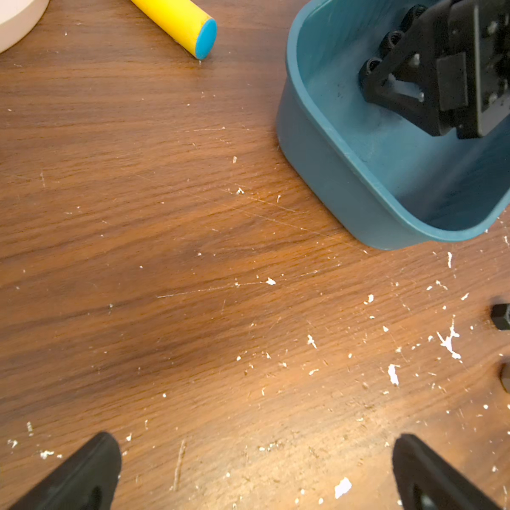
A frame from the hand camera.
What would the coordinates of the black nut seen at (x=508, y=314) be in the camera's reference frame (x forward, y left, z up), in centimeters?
(23.4, -20.9, -2.8)
